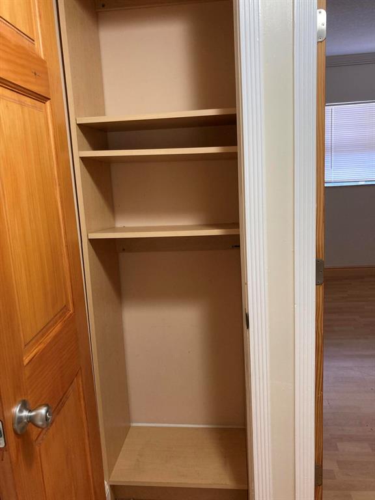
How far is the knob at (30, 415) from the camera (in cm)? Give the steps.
Edge pixels: (12, 416), (52, 416)
Physical size ≈ 8.4 cm
Size in the image = 52 − 12 = 40 px
Focal length ≈ 400 px
Distance from the camera = focal length × physical size ÷ size in the image = 400 × 8.4 ÷ 40 = 84.0 cm
